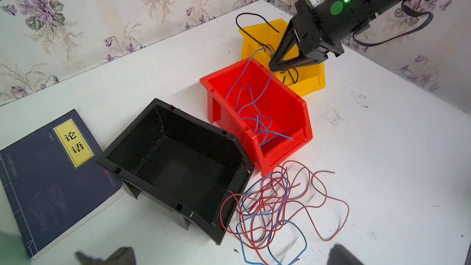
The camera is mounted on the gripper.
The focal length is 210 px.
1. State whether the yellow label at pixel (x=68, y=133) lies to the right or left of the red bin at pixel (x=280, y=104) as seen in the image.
left
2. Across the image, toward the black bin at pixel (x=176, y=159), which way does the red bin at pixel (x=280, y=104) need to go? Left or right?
left
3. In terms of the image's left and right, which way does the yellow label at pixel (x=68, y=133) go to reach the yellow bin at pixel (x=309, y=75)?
right
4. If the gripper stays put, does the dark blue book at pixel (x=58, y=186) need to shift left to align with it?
No.
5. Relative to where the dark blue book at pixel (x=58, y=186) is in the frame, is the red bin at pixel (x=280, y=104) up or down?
up
